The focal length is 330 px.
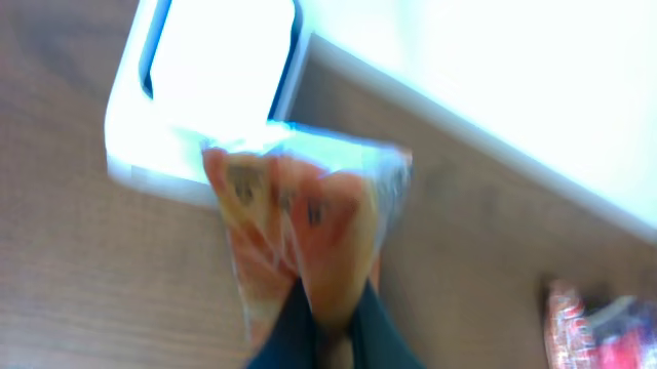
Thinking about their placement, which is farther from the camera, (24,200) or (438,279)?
(438,279)

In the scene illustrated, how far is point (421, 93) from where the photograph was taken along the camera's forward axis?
0.357 metres

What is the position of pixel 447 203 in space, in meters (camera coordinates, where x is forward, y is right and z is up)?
(0.348, 0.127, -0.021)

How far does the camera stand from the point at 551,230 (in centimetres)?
43.4

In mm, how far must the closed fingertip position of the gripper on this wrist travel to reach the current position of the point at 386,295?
213

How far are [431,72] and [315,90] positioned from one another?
12.6 centimetres

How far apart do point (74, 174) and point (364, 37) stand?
247mm

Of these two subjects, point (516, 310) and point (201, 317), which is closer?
point (201, 317)

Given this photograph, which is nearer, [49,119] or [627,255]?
[49,119]

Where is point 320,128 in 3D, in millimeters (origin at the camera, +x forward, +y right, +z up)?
(290, -4, 47)

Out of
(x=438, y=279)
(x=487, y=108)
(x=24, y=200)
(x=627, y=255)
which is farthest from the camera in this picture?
(x=627, y=255)

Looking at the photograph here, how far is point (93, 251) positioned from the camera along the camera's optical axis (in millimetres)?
197

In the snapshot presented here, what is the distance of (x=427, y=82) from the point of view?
1.137ft

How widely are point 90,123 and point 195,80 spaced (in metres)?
0.089

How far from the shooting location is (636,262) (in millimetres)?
533

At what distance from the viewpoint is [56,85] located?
0.667 ft

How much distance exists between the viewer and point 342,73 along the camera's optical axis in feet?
1.025

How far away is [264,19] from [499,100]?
0.899ft

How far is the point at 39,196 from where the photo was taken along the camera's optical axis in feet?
0.622

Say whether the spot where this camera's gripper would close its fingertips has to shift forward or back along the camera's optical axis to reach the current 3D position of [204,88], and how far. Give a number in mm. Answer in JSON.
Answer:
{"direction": "forward", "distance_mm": 80}

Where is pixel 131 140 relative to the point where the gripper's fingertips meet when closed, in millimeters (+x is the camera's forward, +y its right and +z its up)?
(70, -96, 56)

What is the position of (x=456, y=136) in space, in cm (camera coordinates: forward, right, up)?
(37.6, 14.8, 5.2)

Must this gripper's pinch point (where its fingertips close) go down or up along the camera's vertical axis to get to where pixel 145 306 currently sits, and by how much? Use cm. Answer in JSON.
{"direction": "down", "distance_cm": 4.2}

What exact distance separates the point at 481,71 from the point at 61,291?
0.384m

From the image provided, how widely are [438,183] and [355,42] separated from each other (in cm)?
16.4

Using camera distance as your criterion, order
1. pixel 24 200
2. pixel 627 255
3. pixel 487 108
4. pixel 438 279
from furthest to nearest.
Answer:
pixel 627 255 → pixel 487 108 → pixel 438 279 → pixel 24 200

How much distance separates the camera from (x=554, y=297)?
38.8cm
